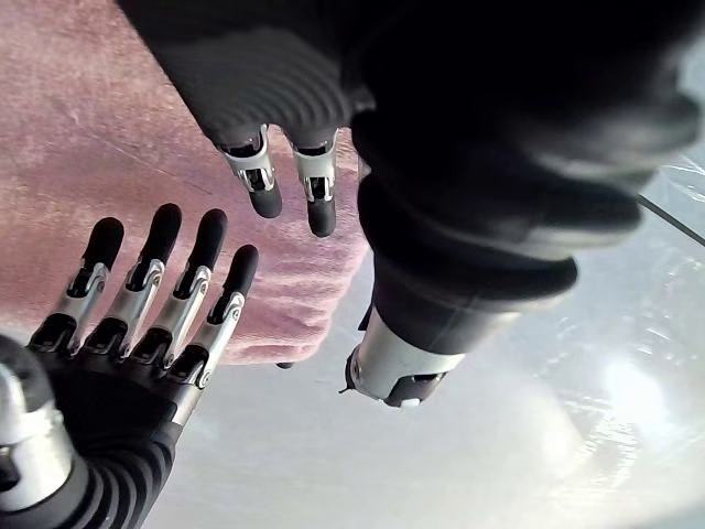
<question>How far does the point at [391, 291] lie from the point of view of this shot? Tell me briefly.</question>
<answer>About 7.9 cm.</answer>
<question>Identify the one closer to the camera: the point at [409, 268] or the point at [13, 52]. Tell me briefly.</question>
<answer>The point at [409, 268], by the look of it.</answer>
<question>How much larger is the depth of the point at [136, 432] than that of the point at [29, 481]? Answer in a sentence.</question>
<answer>The point at [136, 432] is 3.1 cm farther back.</answer>
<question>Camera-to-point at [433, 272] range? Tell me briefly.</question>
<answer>About 6.3 cm.</answer>
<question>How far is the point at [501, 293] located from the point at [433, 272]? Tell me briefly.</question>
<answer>Just about 1.3 cm.</answer>
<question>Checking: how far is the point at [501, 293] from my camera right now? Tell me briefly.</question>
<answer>Approximately 6.1 cm.</answer>
